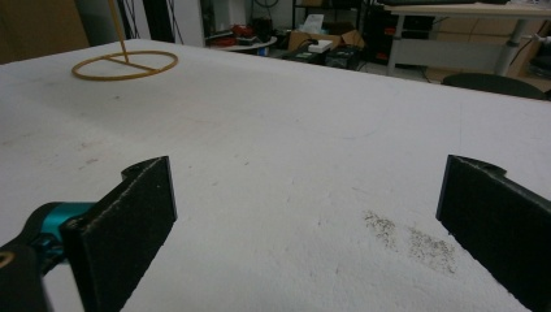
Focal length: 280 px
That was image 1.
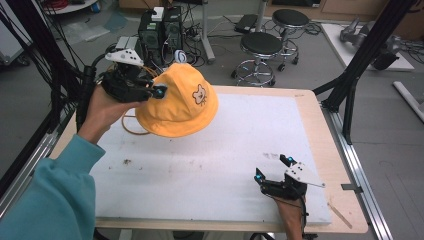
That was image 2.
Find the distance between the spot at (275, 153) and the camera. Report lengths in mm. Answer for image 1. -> 240
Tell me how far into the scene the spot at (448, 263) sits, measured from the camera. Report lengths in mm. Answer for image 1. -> 149
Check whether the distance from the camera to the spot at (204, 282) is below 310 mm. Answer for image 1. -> Yes
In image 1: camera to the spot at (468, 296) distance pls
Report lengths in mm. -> 134
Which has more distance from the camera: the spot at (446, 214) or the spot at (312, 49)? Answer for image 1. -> spot at (312, 49)
